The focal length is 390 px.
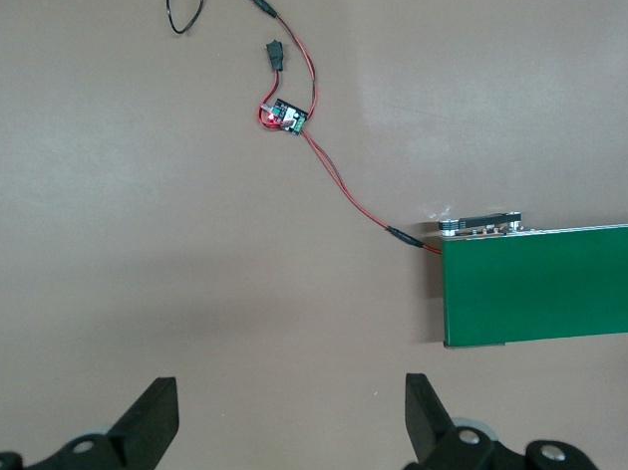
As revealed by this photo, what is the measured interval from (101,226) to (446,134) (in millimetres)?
531

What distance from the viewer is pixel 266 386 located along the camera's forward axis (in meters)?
0.62

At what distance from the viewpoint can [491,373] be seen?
0.61 meters

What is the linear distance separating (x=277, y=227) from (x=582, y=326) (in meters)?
0.45

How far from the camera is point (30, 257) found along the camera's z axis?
0.59 metres

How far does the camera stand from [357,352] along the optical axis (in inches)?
23.84

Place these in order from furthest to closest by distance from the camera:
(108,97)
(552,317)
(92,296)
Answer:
(92,296)
(108,97)
(552,317)

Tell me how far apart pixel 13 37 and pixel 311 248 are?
0.52 meters

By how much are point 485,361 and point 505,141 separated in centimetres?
34.0

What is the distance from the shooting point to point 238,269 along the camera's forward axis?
23.23 inches

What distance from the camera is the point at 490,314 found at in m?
0.52

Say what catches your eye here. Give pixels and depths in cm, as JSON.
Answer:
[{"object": "small circuit board", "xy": [285, 116], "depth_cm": 54.8}]

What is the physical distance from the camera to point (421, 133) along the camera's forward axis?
556 mm

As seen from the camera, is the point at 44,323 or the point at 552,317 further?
the point at 44,323

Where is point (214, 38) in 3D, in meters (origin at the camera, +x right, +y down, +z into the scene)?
(-0.139, -0.276, 0.543)

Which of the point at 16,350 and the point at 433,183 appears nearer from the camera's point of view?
the point at 433,183

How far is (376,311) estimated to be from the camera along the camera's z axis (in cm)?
59.5

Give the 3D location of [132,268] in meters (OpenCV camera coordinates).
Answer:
(-0.279, 0.051, 0.594)
